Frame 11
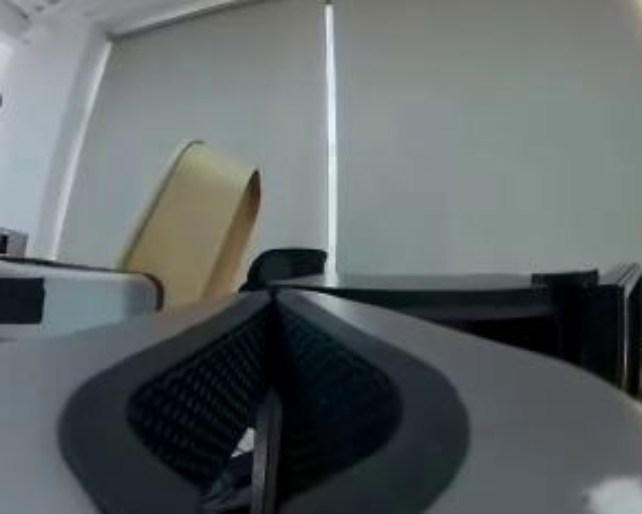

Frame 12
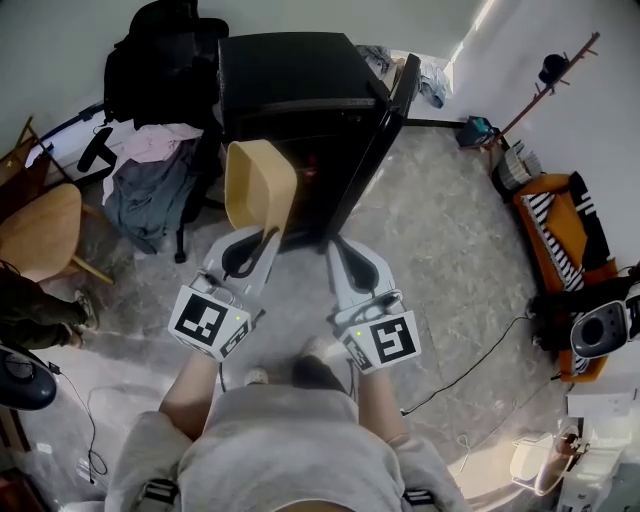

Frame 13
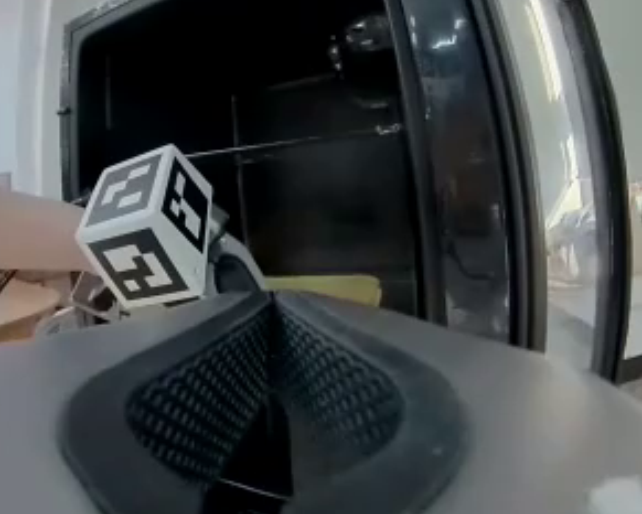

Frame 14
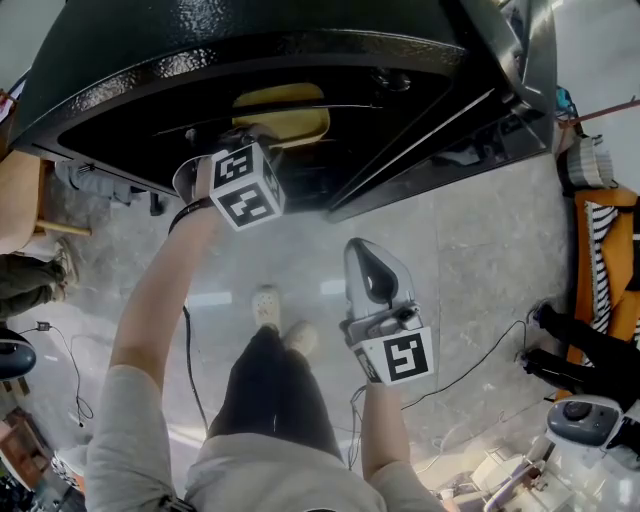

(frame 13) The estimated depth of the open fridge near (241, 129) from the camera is 0.6 m.
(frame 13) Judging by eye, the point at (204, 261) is 0.2 m from the camera.
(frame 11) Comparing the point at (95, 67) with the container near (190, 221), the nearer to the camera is the container near (190, 221).
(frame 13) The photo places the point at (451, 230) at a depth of 0.2 m.
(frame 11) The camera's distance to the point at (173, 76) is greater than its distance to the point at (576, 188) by 0.4 m.
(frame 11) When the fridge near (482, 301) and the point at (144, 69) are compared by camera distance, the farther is the point at (144, 69).
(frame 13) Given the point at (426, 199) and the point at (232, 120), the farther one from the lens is the point at (232, 120).
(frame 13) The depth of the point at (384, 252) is 0.5 m.
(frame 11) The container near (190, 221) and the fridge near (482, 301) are 0.3 m apart.
